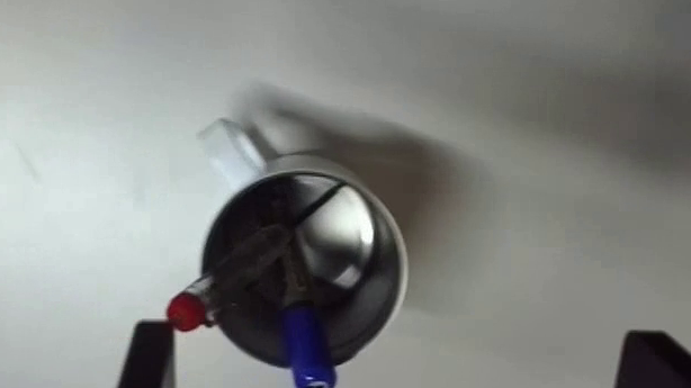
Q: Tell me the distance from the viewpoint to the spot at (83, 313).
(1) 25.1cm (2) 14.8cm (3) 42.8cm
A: 3
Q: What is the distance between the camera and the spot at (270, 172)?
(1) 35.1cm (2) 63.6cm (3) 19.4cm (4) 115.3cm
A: 1
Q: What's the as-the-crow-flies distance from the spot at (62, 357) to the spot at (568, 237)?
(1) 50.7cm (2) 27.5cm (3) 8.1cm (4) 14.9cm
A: 2
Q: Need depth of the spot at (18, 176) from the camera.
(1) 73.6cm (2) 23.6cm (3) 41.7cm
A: 3
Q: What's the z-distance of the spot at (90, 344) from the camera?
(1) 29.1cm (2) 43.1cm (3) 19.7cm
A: 2
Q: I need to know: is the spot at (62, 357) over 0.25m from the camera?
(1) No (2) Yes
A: 2
